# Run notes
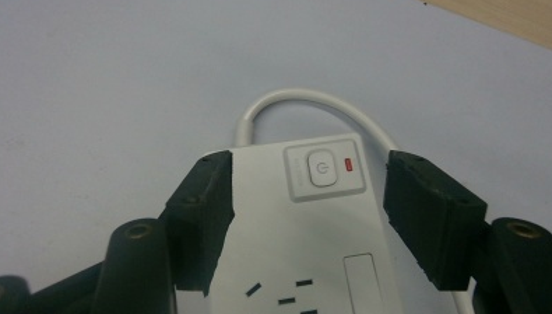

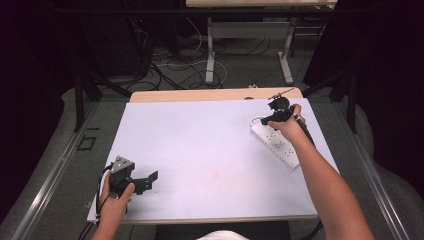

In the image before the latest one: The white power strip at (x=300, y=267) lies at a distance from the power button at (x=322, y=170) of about 4.6 centimeters.
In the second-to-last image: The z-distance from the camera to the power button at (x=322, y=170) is 14.9 centimeters.
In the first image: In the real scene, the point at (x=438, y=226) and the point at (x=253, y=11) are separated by 19.4 centimeters, point to point.
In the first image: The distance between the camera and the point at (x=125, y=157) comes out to 18.1 centimeters.
